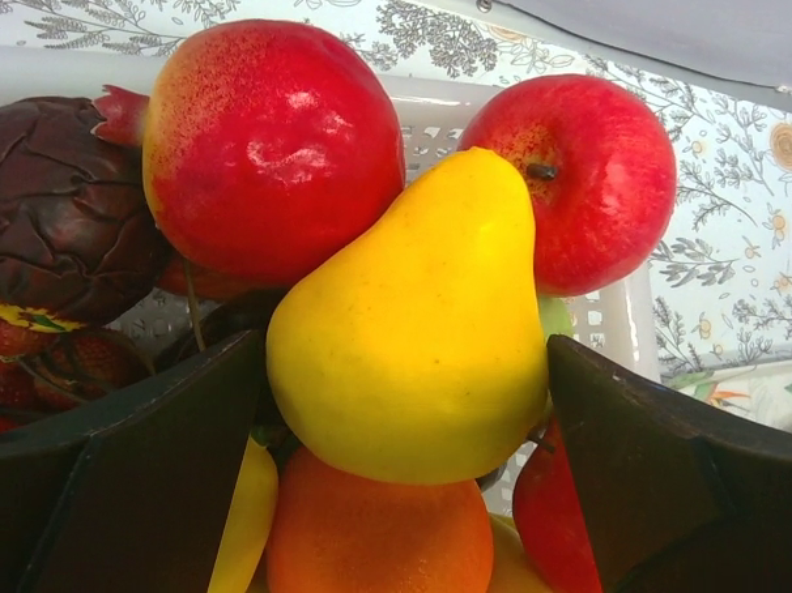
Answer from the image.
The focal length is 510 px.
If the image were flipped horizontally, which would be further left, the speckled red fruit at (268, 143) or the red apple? The red apple
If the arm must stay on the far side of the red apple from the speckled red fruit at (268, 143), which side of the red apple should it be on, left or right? Right
